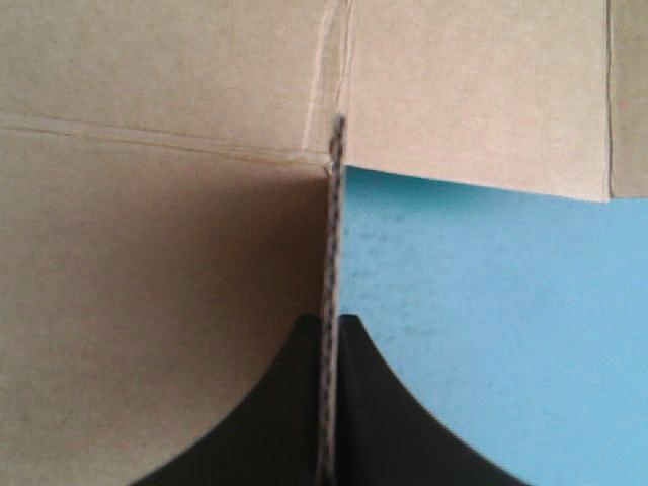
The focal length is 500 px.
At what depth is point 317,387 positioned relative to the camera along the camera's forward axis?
0.091 meters

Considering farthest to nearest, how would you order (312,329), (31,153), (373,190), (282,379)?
1. (373,190)
2. (31,153)
3. (312,329)
4. (282,379)

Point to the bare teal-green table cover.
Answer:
(487, 333)

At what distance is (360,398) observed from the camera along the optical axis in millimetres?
82

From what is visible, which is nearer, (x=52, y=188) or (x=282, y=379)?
(x=282, y=379)

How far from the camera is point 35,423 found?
166 millimetres

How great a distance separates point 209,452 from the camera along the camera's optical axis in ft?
0.217

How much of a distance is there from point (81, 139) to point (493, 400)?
205 mm

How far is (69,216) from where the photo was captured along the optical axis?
0.552ft

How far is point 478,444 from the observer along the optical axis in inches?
9.08

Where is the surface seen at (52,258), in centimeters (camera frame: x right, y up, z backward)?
(-8.9, -1.3, -16.7)

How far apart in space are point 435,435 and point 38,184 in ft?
0.492

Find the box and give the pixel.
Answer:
(151, 232)

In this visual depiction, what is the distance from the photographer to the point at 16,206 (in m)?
0.164

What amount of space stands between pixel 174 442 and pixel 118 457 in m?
0.019

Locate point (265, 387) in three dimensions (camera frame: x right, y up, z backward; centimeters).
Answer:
(-1.0, -2.9, -8.6)

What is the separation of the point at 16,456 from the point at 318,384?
13.1 centimetres

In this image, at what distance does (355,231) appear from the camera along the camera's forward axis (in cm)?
21.0

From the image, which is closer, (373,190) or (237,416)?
(237,416)
